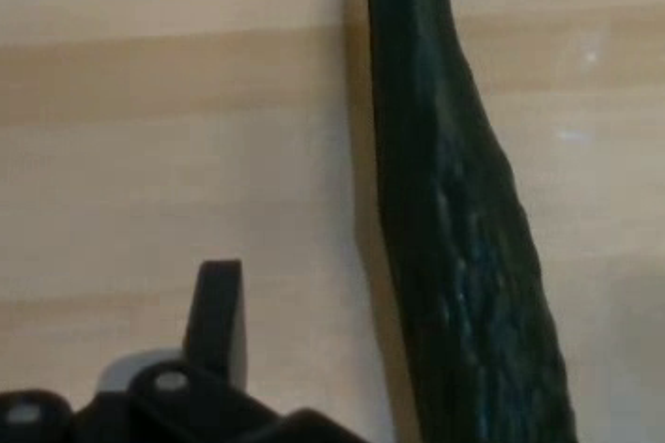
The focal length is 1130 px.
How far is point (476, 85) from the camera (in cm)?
29.4
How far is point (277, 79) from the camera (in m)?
0.319
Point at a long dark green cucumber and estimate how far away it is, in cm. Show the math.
Pixel: (481, 348)
Edge pixels: (379, 182), (506, 159)
Size in the image = sqrt((506 - 379)**2 + (182 - 159)**2) = 129 px
Physical size ~ 3.1 cm
Depth = focal length * physical size / size in the image = 1130 * 3.1 / 129 = 27.2 cm
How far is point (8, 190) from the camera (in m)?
0.304
